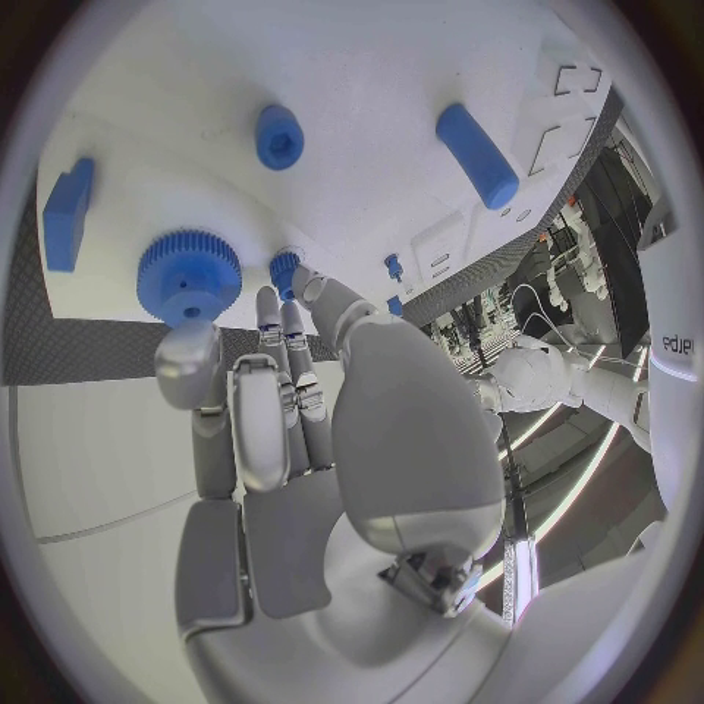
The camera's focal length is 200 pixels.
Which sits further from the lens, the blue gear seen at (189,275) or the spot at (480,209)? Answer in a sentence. It would be the spot at (480,209).
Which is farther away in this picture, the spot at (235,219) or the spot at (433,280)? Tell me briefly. The spot at (433,280), I'd say.
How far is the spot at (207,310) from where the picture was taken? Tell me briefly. About 97 mm.
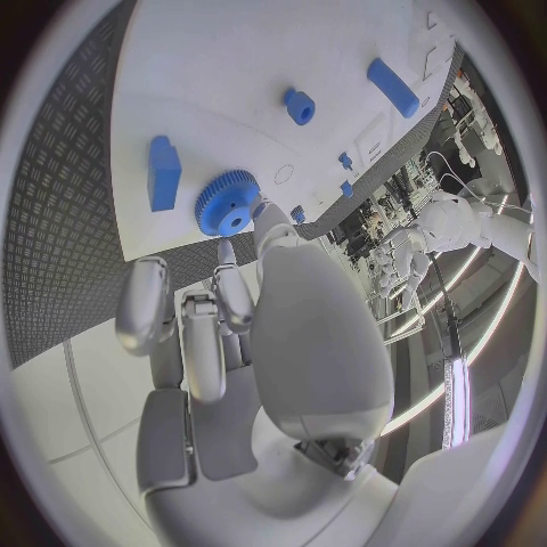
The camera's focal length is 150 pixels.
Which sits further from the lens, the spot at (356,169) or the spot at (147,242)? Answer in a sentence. It would be the spot at (356,169).
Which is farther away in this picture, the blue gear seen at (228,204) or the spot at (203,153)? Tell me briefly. The blue gear seen at (228,204), I'd say.
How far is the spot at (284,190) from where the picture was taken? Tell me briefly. About 180 mm.
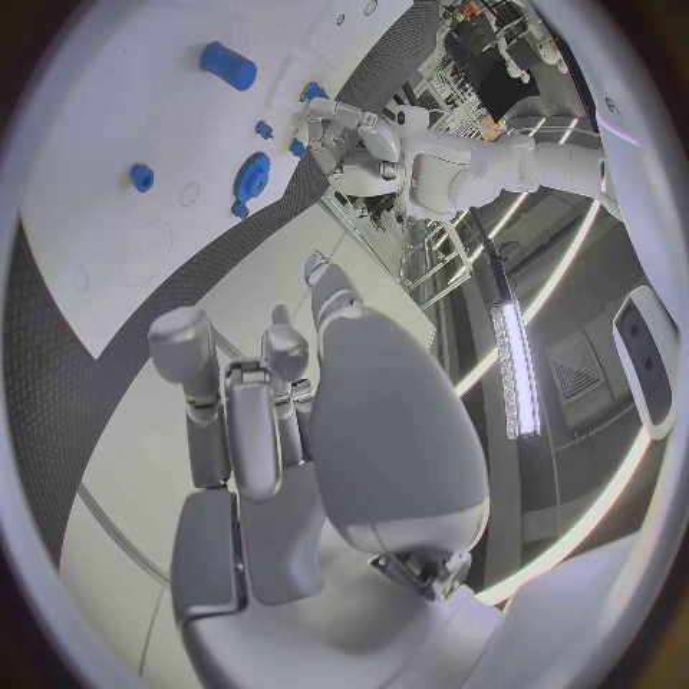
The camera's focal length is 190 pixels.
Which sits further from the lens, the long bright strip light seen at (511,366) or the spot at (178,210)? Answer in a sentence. It would be the long bright strip light seen at (511,366).
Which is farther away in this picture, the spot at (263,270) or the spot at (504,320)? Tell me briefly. The spot at (263,270), I'd say.
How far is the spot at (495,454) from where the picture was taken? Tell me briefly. About 1694 mm.
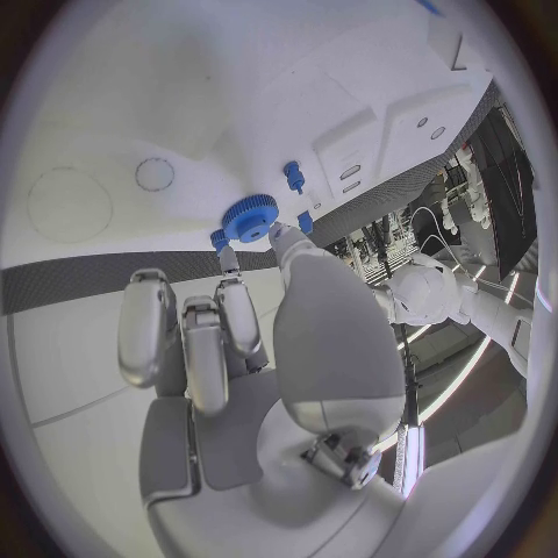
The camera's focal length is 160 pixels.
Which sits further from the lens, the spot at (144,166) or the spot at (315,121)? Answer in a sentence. It would be the spot at (315,121).
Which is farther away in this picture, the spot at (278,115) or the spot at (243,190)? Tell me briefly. The spot at (243,190), I'd say.
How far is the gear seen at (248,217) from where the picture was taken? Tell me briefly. About 148 mm.
